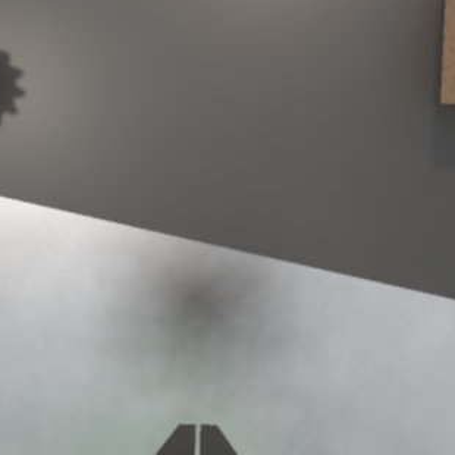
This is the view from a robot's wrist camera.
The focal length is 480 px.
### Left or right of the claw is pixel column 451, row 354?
It's right for pixel column 451, row 354.

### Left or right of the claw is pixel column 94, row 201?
It's left for pixel column 94, row 201.

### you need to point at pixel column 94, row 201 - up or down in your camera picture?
Up, in its own frame.

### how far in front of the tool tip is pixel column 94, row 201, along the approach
Around 5.3cm to go.

